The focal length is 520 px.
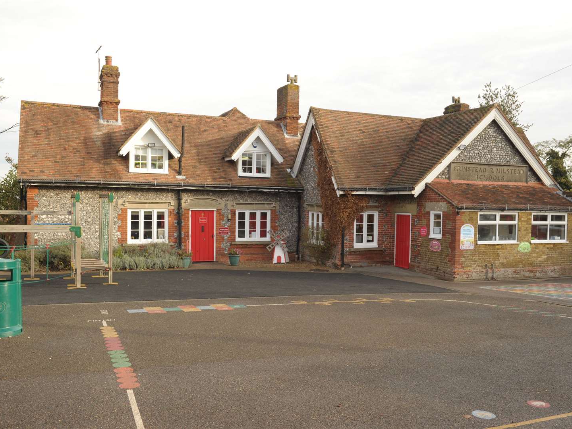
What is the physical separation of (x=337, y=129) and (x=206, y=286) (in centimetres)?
1082

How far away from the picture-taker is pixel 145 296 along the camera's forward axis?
1348cm

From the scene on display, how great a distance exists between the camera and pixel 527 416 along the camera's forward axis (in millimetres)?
6006

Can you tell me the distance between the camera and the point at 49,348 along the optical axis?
8316 millimetres

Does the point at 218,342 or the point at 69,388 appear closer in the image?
the point at 69,388

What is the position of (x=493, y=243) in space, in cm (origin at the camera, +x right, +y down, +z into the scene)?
(753, 106, 1881)

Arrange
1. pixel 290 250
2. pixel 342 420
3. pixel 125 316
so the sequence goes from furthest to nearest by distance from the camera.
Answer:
pixel 290 250 → pixel 125 316 → pixel 342 420

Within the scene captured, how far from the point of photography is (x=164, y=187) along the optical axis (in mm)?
21428

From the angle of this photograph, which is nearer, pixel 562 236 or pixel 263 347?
pixel 263 347

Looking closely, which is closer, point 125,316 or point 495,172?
point 125,316

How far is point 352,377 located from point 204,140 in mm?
18851

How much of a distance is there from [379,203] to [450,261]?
4.51 meters

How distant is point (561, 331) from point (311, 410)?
681cm

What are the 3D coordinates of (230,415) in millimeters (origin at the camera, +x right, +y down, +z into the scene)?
(-623, 2244, 5861)

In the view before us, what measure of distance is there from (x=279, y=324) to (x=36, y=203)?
44.3ft

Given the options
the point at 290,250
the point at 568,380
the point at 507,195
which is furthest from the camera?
the point at 290,250

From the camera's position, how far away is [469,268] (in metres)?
18.3

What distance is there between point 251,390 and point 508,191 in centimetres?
1670

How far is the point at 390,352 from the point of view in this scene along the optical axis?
8.51 m

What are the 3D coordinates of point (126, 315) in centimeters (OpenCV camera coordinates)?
(-331, 210, 1096)

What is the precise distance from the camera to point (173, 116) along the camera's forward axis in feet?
82.2

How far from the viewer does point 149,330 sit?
31.7ft

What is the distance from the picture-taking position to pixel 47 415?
577 centimetres
